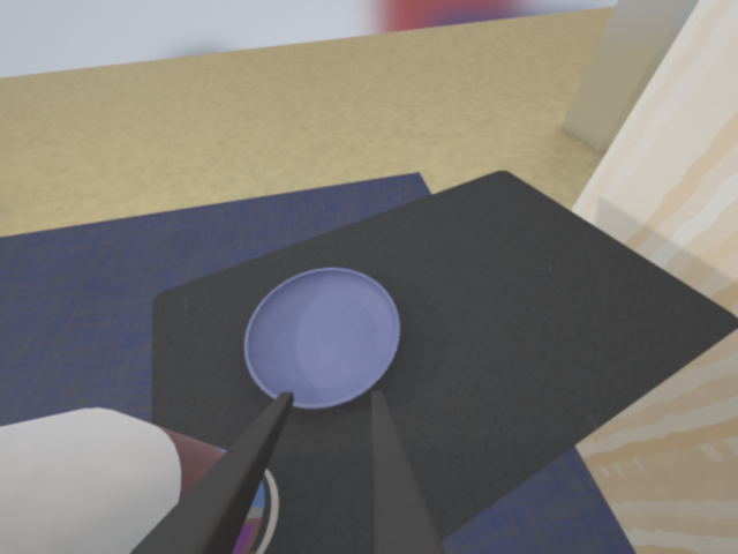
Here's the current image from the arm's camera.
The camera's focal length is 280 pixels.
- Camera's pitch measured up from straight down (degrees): 39
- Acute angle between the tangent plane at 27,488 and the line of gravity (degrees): 26
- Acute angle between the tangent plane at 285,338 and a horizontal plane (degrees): 0
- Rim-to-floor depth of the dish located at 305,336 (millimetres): 19
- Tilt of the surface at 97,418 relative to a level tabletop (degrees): 64
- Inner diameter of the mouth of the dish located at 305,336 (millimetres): 131
